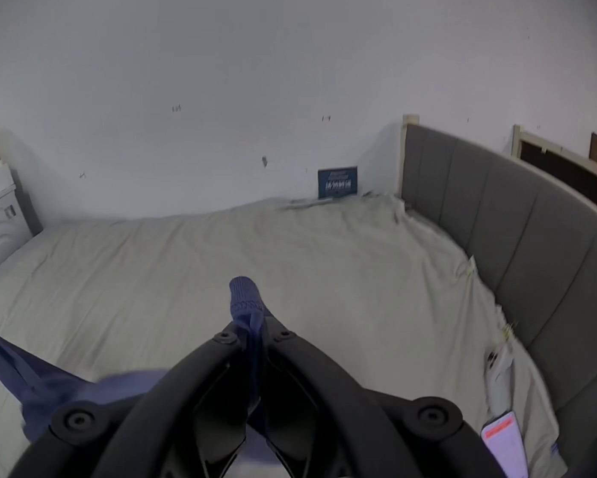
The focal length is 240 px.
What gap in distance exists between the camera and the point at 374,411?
5.3cm

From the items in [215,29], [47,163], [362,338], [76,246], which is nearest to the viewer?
[362,338]

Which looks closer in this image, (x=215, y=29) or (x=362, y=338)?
(x=362, y=338)

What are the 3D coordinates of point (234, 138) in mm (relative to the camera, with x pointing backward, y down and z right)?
(-910, -408, -252)

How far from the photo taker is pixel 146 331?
459 mm

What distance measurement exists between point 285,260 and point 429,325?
401 millimetres

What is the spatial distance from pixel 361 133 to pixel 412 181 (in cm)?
29.4

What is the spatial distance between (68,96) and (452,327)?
66.25 inches

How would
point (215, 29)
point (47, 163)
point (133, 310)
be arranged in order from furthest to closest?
point (47, 163)
point (215, 29)
point (133, 310)

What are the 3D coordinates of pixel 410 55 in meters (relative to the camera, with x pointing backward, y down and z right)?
(-0.769, -0.738, 0.511)

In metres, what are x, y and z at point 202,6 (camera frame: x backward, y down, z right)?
(-0.593, -0.901, -0.332)

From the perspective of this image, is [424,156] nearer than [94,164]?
Yes

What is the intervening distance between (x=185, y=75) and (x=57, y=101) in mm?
769

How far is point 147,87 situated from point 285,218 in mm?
805

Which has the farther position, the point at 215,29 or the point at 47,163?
the point at 47,163

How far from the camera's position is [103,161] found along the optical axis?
0.874 meters

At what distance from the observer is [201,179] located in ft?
3.235

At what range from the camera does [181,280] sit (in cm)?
61.1

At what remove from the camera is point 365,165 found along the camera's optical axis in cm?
102.0

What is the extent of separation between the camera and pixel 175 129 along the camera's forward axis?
857mm

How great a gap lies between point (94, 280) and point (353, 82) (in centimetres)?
119.5

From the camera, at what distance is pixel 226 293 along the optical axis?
0.571m

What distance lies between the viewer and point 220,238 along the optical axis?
79.6 cm
